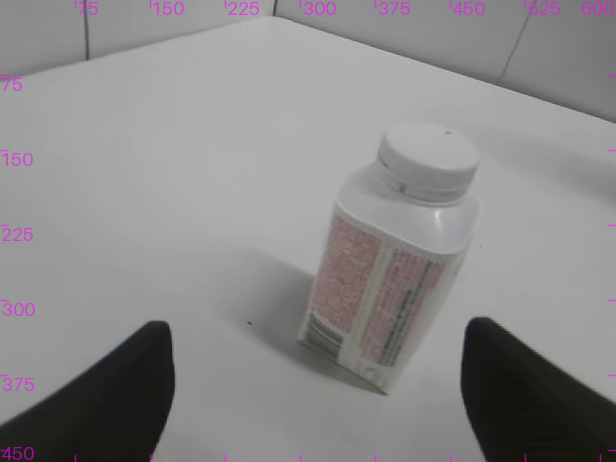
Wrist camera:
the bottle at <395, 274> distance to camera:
21.4 cm.
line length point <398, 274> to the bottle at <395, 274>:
0.2 cm.
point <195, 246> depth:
31.8 cm.
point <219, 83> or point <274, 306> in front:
Point <274, 306>.
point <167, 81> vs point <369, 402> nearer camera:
Point <369, 402>.
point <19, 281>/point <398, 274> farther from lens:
Point <19, 281>.
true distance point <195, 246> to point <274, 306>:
7.1 cm.
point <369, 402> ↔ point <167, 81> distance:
40.5 cm.
